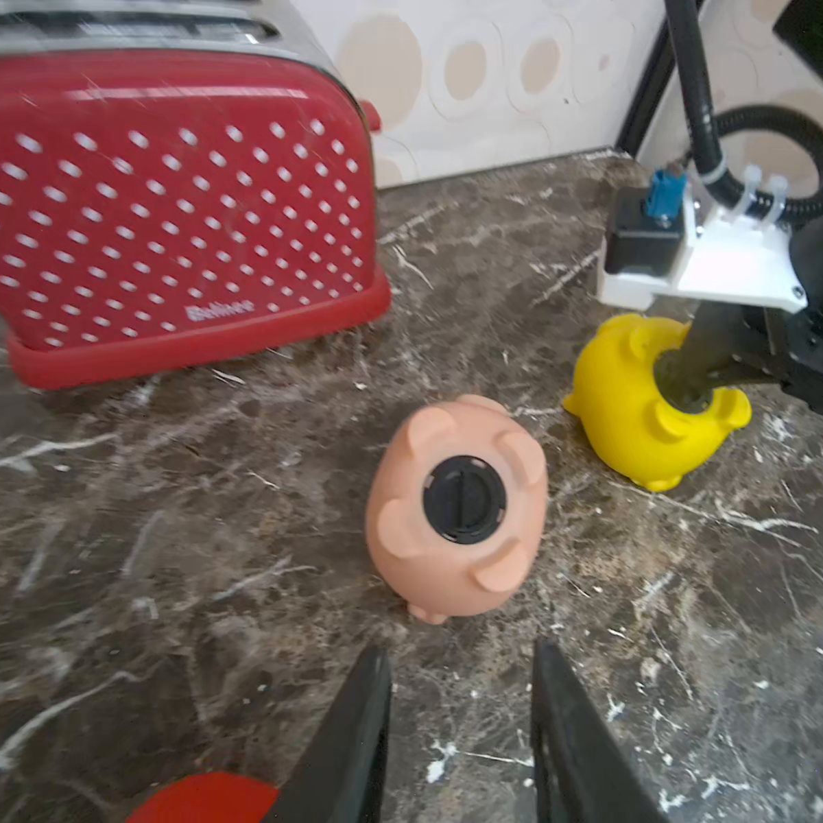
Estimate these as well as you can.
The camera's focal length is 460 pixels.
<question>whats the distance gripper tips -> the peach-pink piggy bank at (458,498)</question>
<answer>It measures 14.4 cm.</answer>
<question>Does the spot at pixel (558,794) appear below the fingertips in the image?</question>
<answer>Yes.</answer>
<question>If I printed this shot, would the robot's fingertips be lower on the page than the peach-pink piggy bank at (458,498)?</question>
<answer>Yes.</answer>
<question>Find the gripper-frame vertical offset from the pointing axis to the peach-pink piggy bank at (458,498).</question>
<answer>Shift 5.8 cm down.</answer>
